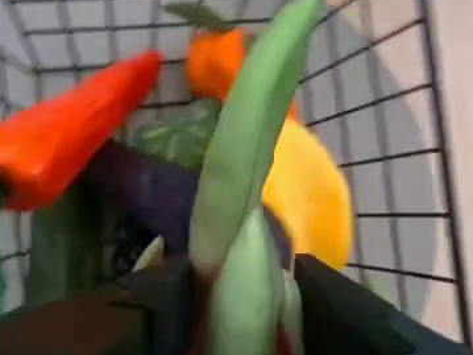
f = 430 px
How far ahead along the tool axis is the orange carrot at (46, 128) from the TCP? Use cm. Roughly is fine. Digits only.
8
In this picture, the orange carrot at (46, 128) is left of the gripper or right?
left
